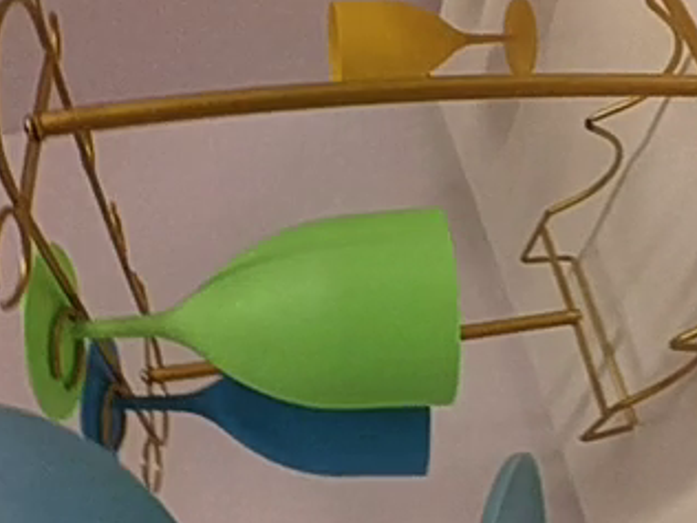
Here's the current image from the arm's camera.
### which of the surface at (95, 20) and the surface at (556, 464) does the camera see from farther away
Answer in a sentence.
The surface at (95, 20) lies farther out.

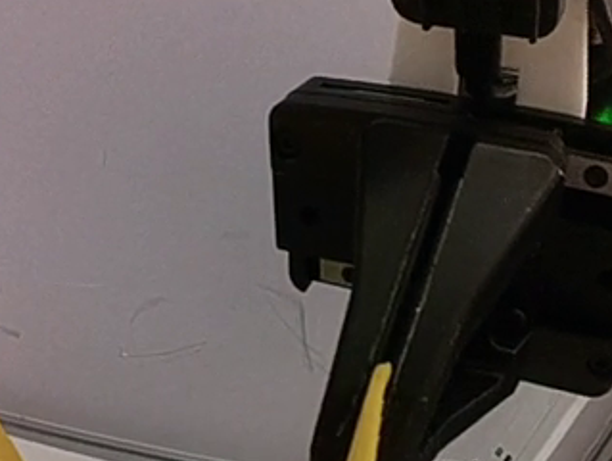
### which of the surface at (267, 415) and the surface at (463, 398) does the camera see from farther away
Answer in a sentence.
The surface at (267, 415) lies farther out.

